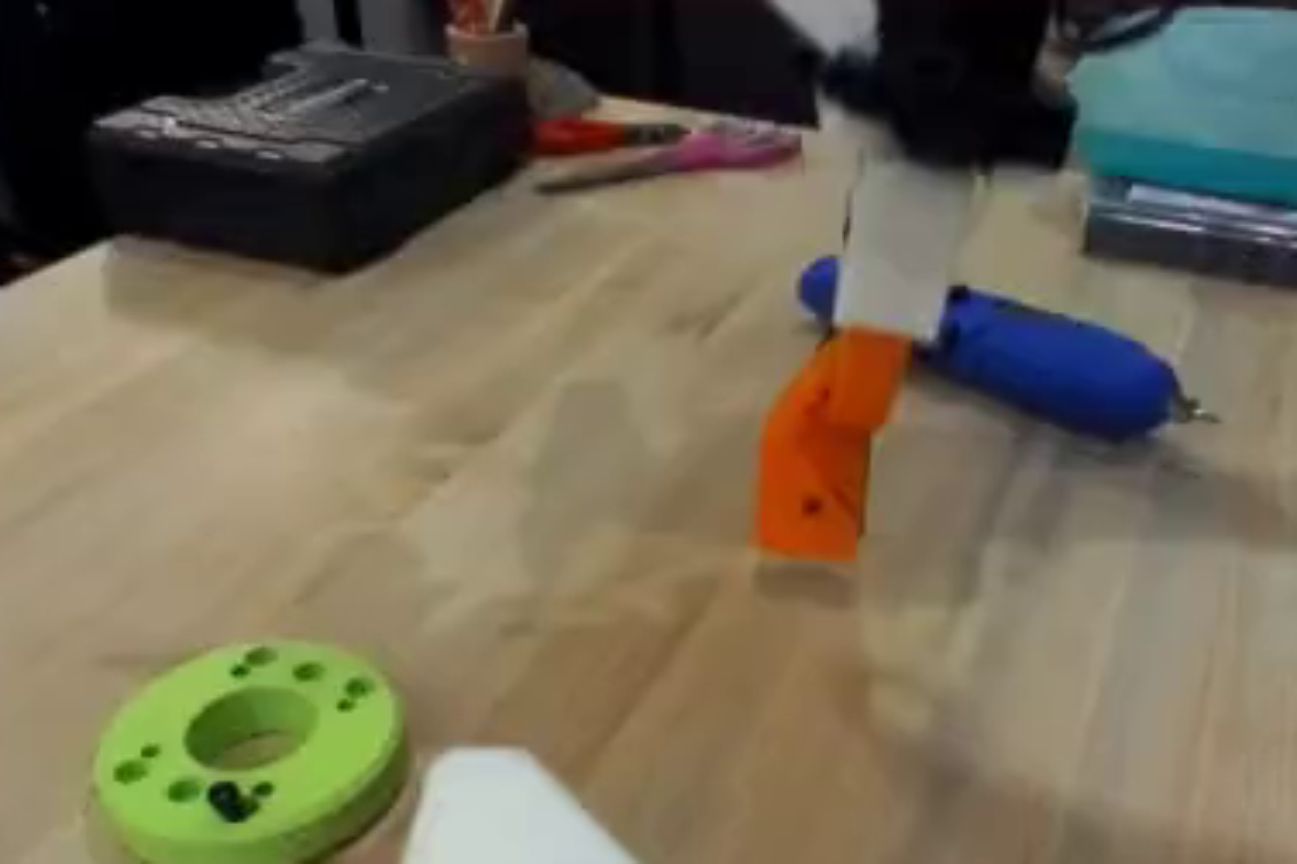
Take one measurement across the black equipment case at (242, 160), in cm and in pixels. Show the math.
Real span ≈ 25.4 cm
Opposite edges: (91, 160), (521, 160)
Span in pixels = 521 - 91 = 430 px
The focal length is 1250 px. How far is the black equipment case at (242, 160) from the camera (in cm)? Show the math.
Depth = focal length × real span / span in pixels = 1250 × 25.4 / 430 = 73.8 cm
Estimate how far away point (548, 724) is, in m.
0.419
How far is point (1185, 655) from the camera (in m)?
0.465
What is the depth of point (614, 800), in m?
0.393
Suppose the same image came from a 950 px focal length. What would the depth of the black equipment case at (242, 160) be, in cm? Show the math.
Depth = focal length × real span / span in pixels = 950 × 25.4 / 430 = 56.1 cm
